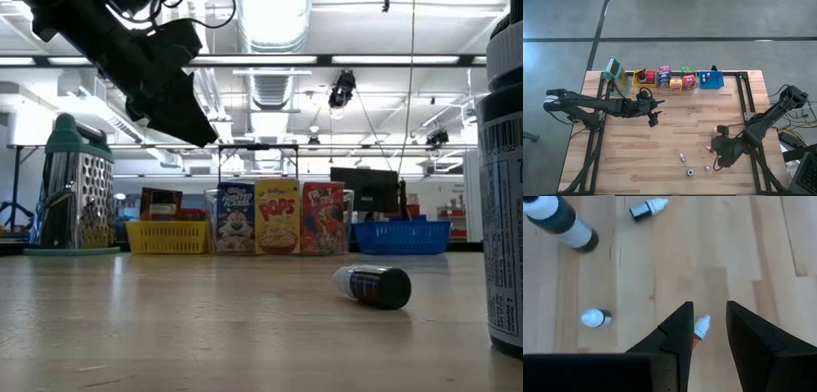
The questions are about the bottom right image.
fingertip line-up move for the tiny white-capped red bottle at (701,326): 0.4 cm to the left and 7.3 cm down
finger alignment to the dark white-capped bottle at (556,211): 12.9 cm to the left and 4.7 cm up
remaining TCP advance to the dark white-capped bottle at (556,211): 8.8 cm
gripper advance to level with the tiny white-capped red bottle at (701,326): 9.7 cm
